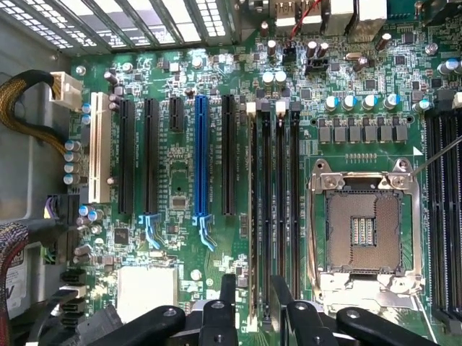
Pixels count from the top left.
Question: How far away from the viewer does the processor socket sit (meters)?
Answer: Around 0.201 m

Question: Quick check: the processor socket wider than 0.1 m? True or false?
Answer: False

